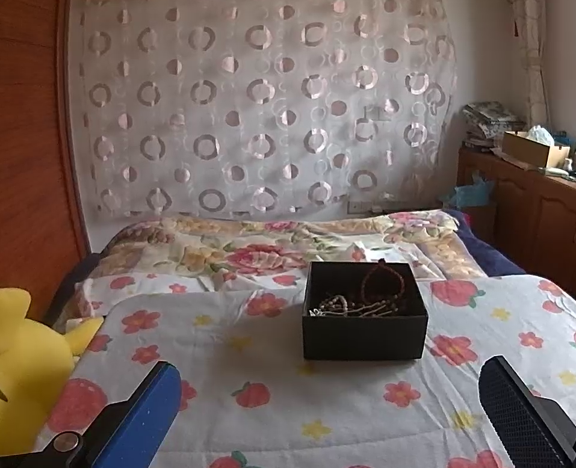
Say the depth of point (x=309, y=62). Measure in m. -> 1.95 m
How far is point (x=256, y=147) from me, looking through this camera? Measure in m. -> 2.11 m
For my depth test, please say which of point (x=240, y=123) and point (x=285, y=301) is the farther object. -> Point (x=240, y=123)
Length of the straight line joining point (x=256, y=147) and point (x=97, y=132)? Measure in m. -> 0.98 m
Find which of point (x=50, y=156) and point (x=97, y=132) lies farther from the camera. -> Point (x=97, y=132)
